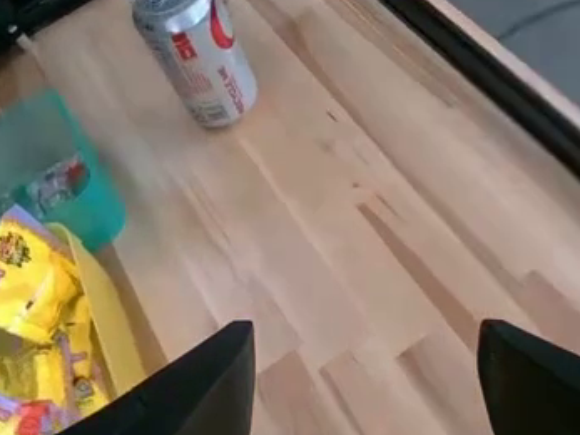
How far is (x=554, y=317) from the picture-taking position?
1.112 ft

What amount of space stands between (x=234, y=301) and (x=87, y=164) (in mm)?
157

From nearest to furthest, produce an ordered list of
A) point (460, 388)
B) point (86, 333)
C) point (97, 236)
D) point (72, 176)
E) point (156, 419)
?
point (156, 419) → point (460, 388) → point (86, 333) → point (97, 236) → point (72, 176)

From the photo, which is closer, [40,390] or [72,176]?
[40,390]

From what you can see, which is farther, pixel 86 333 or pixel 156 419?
pixel 86 333

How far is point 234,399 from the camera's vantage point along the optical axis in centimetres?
8.7

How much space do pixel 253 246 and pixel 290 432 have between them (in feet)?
0.466

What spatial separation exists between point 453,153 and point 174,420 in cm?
38.7

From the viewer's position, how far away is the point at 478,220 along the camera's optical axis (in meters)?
0.385

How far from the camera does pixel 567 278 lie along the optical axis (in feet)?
1.143

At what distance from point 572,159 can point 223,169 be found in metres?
0.273

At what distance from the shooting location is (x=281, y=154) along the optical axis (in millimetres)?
457

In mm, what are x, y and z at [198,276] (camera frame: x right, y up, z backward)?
(-70, -46, -419)

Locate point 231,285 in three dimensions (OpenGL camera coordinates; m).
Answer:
(-0.043, -0.051, -0.409)

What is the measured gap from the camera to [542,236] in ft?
1.204

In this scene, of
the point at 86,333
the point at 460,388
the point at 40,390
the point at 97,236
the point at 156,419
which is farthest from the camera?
the point at 97,236

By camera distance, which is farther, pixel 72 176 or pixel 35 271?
pixel 72 176

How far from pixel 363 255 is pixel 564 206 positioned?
14.7cm

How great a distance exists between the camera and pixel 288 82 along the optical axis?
1.621 feet

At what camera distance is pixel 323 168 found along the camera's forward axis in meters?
0.441

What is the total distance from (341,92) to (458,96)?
9.9 cm

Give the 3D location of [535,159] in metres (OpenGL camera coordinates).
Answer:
(0.184, 0.043, -0.397)

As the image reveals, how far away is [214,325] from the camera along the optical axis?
396 millimetres
